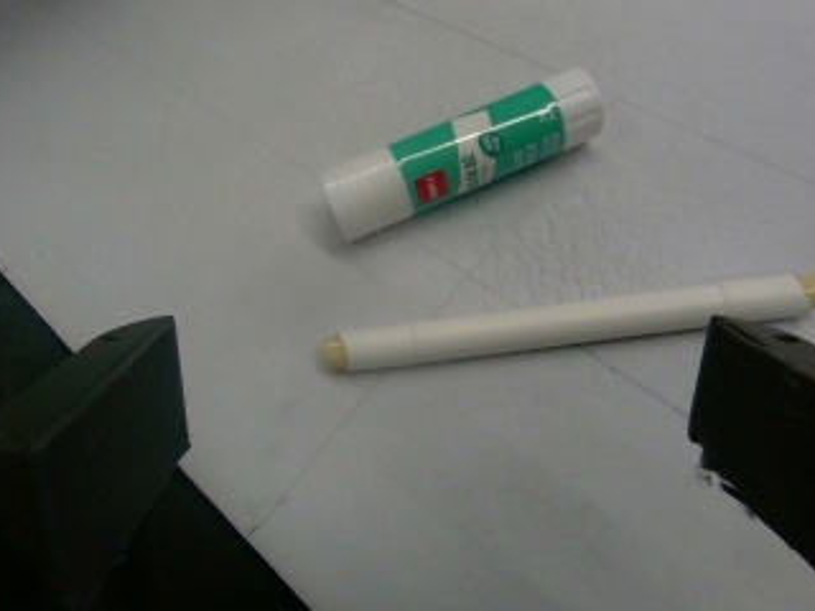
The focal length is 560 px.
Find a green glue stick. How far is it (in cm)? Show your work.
Location: (393, 184)
Opposite edges: (331, 208), (600, 99)
Size in the image = sqrt((600 - 331)**2 + (208 - 99)**2) = 290 px
Real size ~ 9.7 cm
Distance = focal length * real size / size in the image = 560 * 9.7 / 290 = 18.7 cm
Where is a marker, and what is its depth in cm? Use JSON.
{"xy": [770, 299], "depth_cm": 15.9}
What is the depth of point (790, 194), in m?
0.181
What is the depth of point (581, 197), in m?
0.194
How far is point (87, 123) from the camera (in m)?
0.255
